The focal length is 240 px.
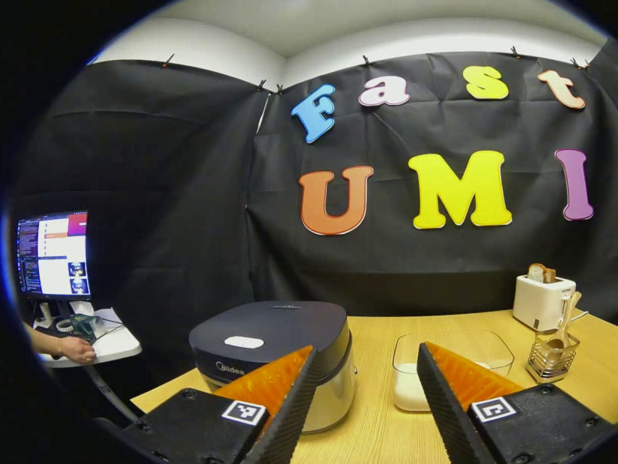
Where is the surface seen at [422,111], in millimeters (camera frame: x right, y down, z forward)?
(382, -525, 708)

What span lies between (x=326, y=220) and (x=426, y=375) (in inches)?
30.95

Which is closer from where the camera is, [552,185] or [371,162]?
[552,185]

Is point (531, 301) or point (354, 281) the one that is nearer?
point (531, 301)

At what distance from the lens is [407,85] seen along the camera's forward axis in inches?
29.32

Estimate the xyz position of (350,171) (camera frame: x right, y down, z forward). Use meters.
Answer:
(0.143, -0.256, 0.849)

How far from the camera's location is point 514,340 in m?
0.35

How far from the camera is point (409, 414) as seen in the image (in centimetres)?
22.4

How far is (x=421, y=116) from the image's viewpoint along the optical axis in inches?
27.97

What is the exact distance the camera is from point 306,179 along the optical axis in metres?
0.94

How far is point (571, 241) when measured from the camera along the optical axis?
40.1 cm

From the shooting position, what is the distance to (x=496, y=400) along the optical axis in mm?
44

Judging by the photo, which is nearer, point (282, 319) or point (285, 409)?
point (285, 409)

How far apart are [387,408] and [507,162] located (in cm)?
82.4

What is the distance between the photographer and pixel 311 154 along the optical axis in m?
0.96

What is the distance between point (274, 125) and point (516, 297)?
1298 millimetres

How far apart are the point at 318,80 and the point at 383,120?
0.53 metres
